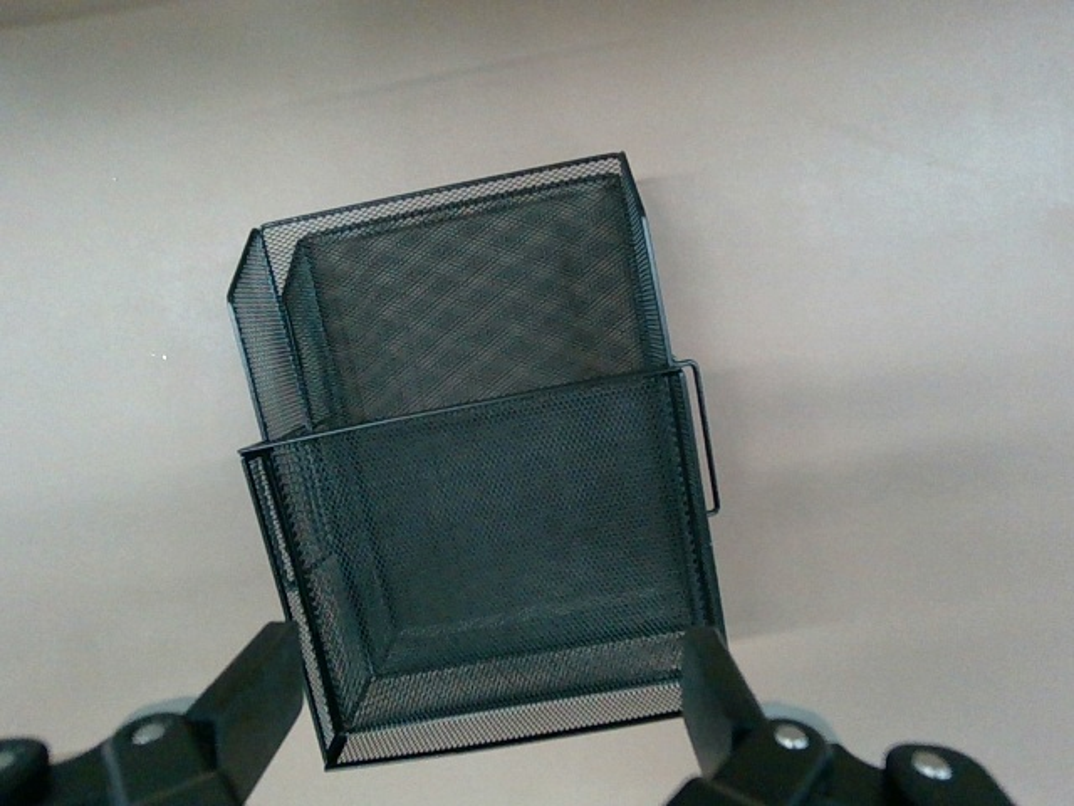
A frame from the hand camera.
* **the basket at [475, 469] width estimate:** 25.2 centimeters
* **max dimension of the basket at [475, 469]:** 37.4 centimeters
